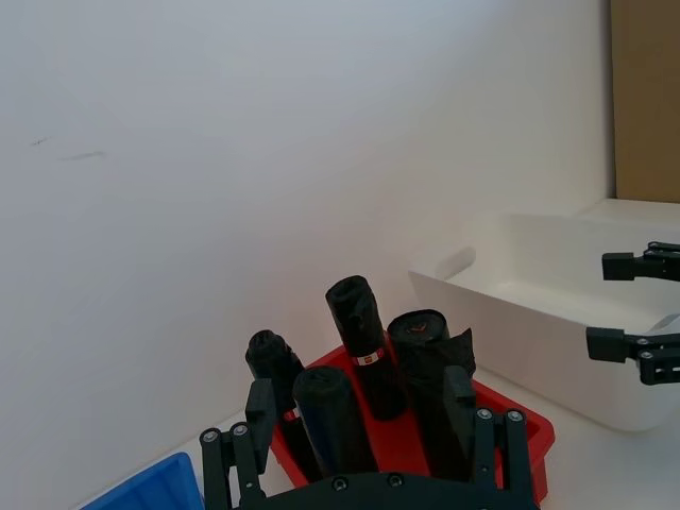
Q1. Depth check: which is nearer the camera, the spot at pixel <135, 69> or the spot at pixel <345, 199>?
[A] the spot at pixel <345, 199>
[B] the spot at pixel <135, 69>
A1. B

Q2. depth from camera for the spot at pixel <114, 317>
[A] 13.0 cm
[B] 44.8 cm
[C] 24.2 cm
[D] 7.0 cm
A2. B

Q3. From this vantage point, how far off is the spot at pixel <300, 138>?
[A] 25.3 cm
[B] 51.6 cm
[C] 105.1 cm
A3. B

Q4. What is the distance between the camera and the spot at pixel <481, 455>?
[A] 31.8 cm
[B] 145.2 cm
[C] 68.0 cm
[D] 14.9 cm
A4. D

